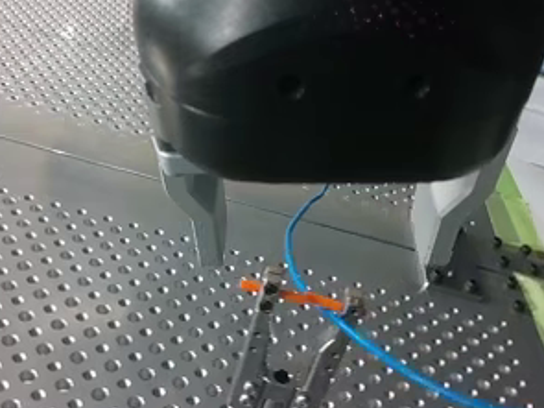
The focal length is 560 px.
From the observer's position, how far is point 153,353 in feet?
1.112

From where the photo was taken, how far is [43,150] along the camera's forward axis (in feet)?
1.586

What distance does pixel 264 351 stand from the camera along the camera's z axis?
183 millimetres

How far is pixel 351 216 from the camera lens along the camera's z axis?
0.516 meters

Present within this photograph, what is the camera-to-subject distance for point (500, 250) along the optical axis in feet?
1.737

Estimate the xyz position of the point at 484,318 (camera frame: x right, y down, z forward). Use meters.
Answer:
(0.168, 0.091, 0.440)

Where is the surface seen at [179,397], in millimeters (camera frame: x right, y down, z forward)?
(-53, 111, 318)

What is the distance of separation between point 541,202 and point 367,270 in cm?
29.4

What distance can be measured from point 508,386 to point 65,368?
29.1cm

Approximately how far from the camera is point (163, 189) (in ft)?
1.574

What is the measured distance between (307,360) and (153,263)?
0.130 metres

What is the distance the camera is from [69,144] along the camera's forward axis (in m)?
0.499

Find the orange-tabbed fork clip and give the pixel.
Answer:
[318,300]

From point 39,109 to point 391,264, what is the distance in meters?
0.355

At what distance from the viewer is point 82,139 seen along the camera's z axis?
512 mm

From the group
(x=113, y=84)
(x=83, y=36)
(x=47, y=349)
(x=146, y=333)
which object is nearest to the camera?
(x=47, y=349)

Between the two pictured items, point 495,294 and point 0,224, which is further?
point 495,294

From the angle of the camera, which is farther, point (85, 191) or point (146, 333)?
point (85, 191)
